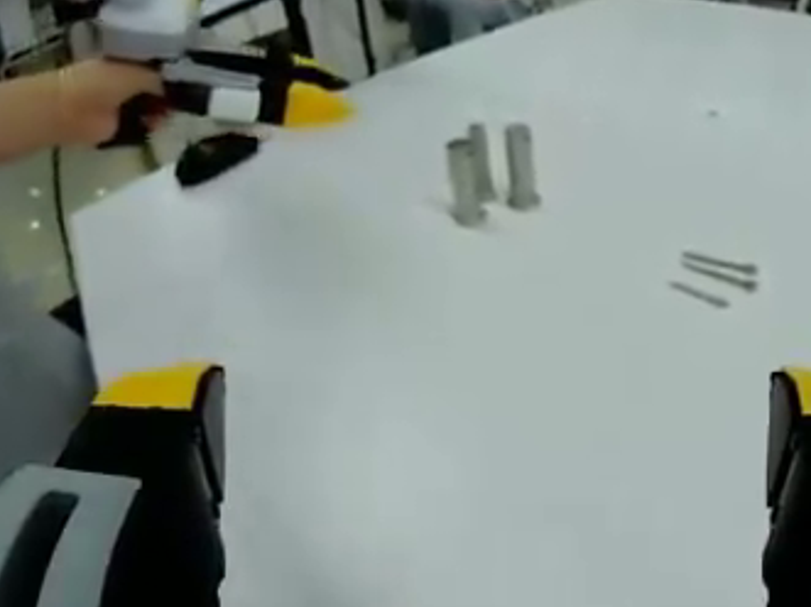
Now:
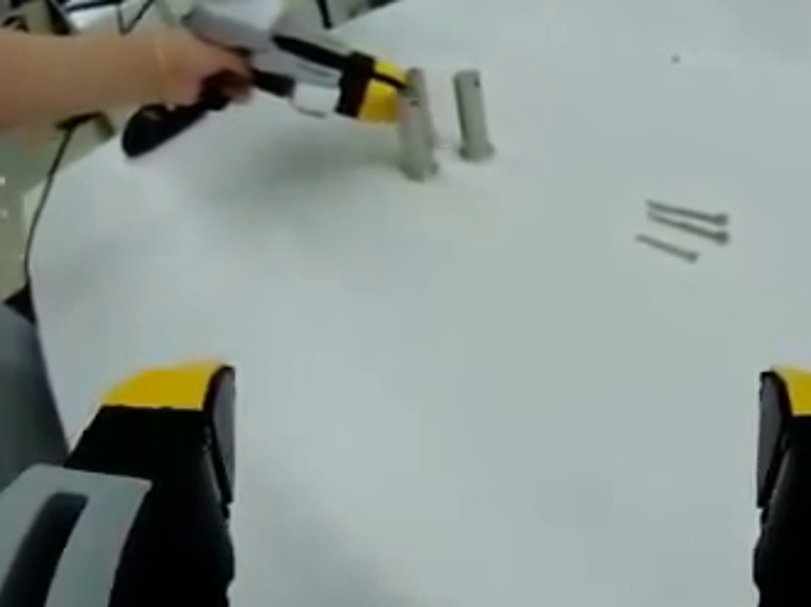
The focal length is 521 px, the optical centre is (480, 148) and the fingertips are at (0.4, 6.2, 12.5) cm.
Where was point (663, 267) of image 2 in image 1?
[694, 314]
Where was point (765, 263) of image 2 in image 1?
[792, 309]
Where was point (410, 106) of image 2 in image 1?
[465, 157]
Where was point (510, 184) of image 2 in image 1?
[552, 232]
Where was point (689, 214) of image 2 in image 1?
[720, 263]
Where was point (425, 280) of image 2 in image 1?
[470, 319]
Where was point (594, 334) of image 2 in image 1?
[628, 373]
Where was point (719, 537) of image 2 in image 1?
[730, 557]
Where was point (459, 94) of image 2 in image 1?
[509, 146]
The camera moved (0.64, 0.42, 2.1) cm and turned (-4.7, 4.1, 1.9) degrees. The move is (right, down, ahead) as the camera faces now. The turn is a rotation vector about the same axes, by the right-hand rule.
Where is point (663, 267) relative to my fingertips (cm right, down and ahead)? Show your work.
In image 1: (694, 314)
Lens distortion: too large to triangulate
Depth: about 26.8 cm
Right of the camera: about 10.0 cm
Down from the camera: about 6.6 cm
Offset = (right, down, depth) - fingertips = (10.0, 6.6, 26.8) - (0.4, 6.2, 12.5) = (9.6, 0.4, 14.3) cm
Between the fingers? no
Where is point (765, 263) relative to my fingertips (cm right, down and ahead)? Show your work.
In image 1: (792, 309)
Lens distortion: too large to triangulate
Depth: about 25.6 cm
Right of the camera: about 16.0 cm
Down from the camera: about 6.5 cm
Offset = (right, down, depth) - fingertips = (16.0, 6.5, 25.6) - (0.4, 6.2, 12.5) = (15.6, 0.3, 13.1) cm
Between the fingers? no
